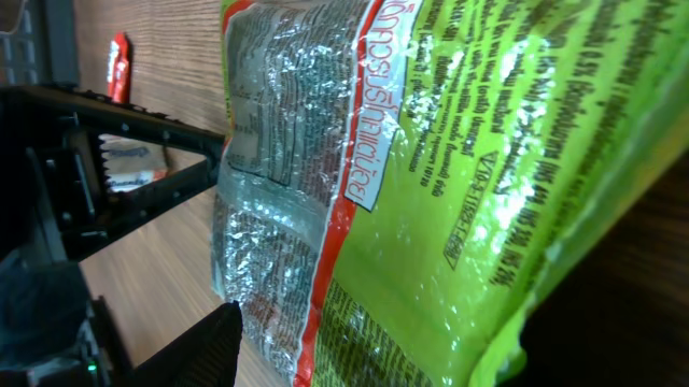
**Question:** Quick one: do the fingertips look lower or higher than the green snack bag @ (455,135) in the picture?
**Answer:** Lower.

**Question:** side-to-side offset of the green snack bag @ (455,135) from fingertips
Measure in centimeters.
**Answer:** 2.1 cm right.

